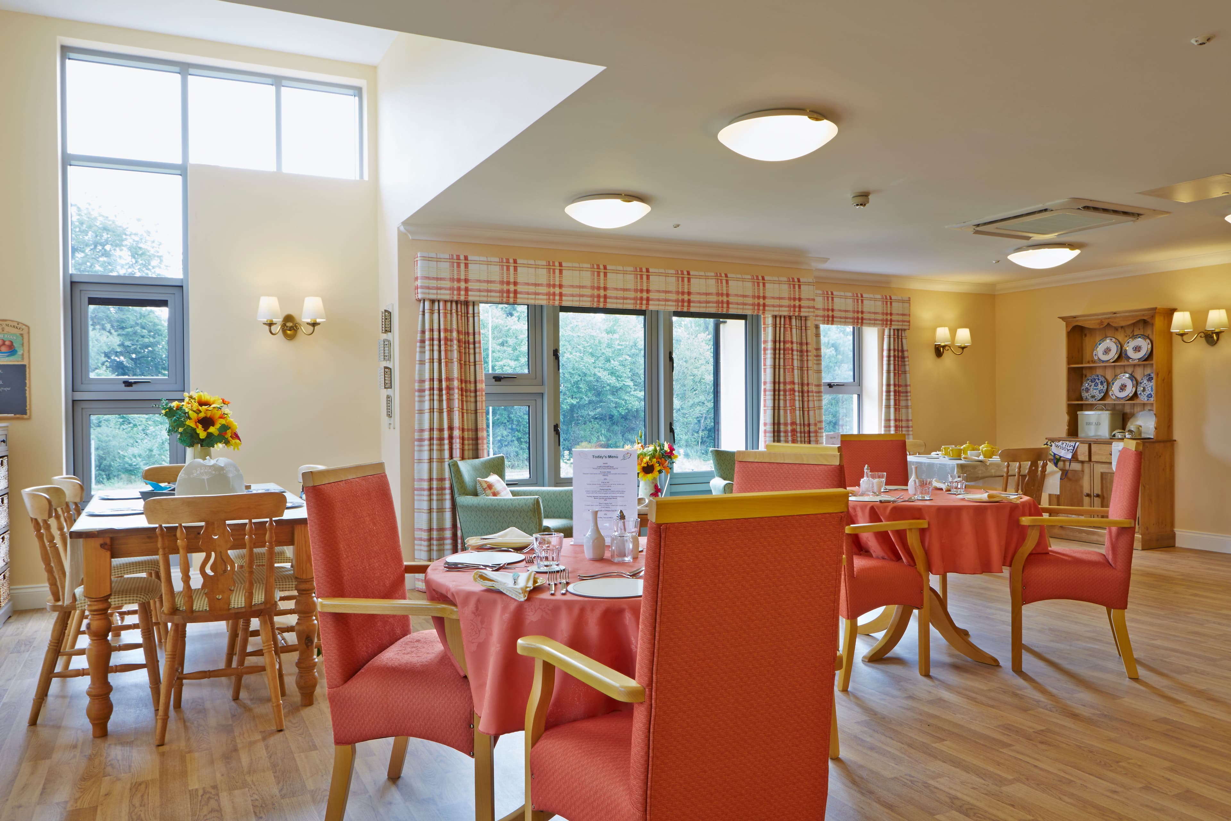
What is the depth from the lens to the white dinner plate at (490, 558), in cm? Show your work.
Opposite edges: (445, 558), (524, 558)
Actual size across the view ≈ 25.2 cm
Size in pixels = 524 - 445 = 79 px
Focal length ≈ 820 px
Distance = focal length · actual size / size in pixels = 820 · 25.2 / 79 = 261.6 cm
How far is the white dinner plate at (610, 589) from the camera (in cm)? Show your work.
Opposite edges: (567, 588), (642, 587)
Actual size across the view ≈ 20.5 cm
Size in pixels = √((642 - 567)² + (588 - 587)²) = 75 px
Distance = focal length · actual size / size in pixels = 820 · 20.5 / 75 = 224.1 cm
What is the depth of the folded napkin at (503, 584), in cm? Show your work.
Opposite edges: (473, 579), (541, 580)
Actual size across the view ≈ 18.6 cm
Size in pixels = √((541 - 473)² + (580 - 579)²) = 68 px
Distance = focal length · actual size / size in pixels = 820 · 18.6 / 68 = 224.3 cm
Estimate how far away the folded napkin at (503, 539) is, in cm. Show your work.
Opposite edges: (465, 539), (532, 539)
Actual size across the view ≈ 23.2 cm
Size in pixels = 532 - 465 = 67 px
Distance = focal length · actual size / size in pixels = 820 · 23.2 / 67 = 283.9 cm
